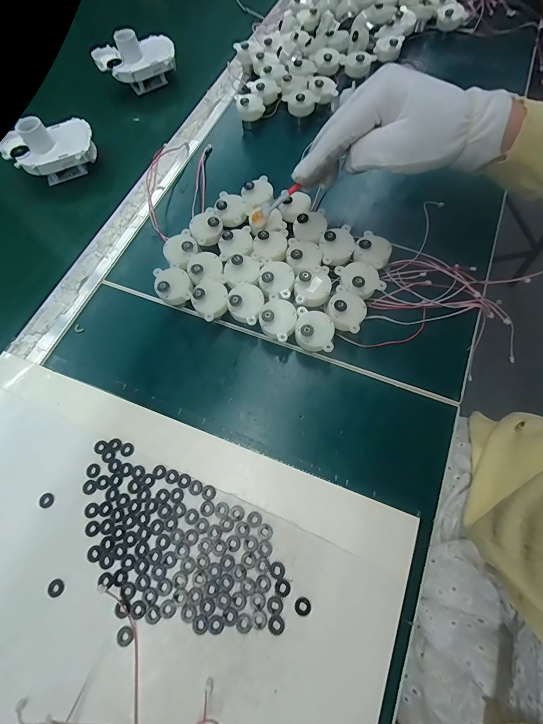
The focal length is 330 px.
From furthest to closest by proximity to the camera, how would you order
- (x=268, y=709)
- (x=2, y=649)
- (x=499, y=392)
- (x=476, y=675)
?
(x=499, y=392) → (x=476, y=675) → (x=2, y=649) → (x=268, y=709)

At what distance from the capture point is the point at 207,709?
19.7 cm

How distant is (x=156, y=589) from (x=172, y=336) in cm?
19.6

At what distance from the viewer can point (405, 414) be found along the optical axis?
26.8 cm

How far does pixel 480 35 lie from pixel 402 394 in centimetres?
53.9

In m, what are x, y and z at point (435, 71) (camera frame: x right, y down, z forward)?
(0.223, -0.396, 0.453)

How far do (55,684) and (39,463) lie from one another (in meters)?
0.14

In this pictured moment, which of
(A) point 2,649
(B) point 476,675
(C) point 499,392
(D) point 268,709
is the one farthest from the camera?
(C) point 499,392

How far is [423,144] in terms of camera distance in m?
0.24

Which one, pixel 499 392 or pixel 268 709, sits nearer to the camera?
pixel 268 709

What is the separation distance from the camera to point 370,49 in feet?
1.42

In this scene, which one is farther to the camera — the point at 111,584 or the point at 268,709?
the point at 111,584

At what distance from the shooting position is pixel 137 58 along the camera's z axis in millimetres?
432

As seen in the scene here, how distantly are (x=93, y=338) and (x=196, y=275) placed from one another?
0.375 ft

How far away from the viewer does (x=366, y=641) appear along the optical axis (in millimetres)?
213

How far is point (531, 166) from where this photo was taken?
0.26 metres

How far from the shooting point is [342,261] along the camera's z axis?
11.87 inches

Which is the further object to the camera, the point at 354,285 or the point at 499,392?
the point at 499,392

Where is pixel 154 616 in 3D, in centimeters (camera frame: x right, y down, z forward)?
(-7.8, 16.9, 22.1)

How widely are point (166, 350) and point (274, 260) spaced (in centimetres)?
12.8

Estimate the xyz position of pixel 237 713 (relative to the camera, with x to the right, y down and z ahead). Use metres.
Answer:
(-0.020, 0.211, 0.200)

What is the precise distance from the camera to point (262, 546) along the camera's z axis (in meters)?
0.23

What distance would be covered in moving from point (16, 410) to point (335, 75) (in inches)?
20.91
